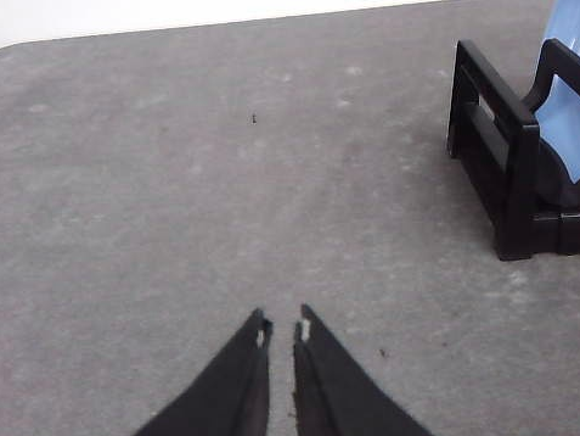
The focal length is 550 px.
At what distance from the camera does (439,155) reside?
39.2 centimetres

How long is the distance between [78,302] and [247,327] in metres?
0.22

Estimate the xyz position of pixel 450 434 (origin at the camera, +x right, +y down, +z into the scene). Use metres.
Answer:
(0.063, 0.085, 0.223)

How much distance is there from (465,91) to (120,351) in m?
0.26

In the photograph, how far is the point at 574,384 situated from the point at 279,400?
123 mm

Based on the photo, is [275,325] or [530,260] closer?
[275,325]

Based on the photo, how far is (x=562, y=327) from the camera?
261 millimetres

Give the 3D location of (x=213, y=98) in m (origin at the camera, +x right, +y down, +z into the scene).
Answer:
(-0.072, -0.112, 0.510)

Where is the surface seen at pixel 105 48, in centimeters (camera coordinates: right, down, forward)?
(-22.4, -20.6, 66.1)

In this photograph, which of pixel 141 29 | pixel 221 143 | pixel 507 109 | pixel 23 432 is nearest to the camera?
pixel 23 432

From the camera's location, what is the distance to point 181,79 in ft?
1.82

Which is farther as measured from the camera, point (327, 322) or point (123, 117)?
point (123, 117)

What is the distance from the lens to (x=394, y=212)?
1.128 ft

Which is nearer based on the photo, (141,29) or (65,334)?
(65,334)

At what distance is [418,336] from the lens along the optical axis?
0.26 metres

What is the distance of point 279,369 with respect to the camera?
10.04 inches

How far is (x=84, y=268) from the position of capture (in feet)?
1.07

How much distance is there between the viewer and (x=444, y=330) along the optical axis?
0.870 feet

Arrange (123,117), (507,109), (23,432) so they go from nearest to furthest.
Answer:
(23,432) → (507,109) → (123,117)

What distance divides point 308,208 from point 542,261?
0.14m

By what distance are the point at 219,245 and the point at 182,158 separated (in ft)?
0.38

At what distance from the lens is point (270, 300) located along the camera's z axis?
292 millimetres

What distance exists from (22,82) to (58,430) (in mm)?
469
